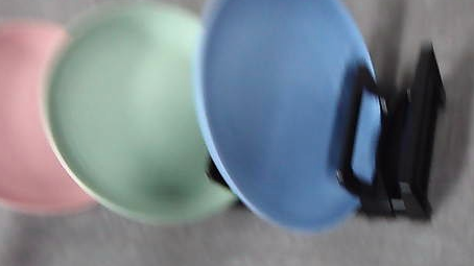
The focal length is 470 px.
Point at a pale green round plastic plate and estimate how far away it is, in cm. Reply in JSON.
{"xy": [122, 123], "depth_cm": 41.5}
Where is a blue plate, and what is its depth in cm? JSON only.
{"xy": [282, 50], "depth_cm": 35.2}
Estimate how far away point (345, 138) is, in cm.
35.3
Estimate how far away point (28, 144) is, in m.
0.49
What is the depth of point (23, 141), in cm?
49.0
